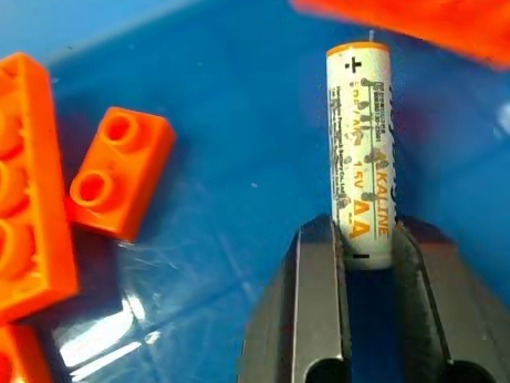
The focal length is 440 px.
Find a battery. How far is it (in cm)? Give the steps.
Location: (360, 148)
Opposite edges: (357, 41), (366, 269)
Apparent size = √((366 − 357)² + (269 − 41)²) = 228 px
True size ≈ 5.2 cm
Depth = focal length × true size / apparent size = 440 × 5.2 / 228 = 10.0 cm
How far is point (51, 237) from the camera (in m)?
0.098
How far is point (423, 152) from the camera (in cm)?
11.6
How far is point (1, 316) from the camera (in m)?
0.096
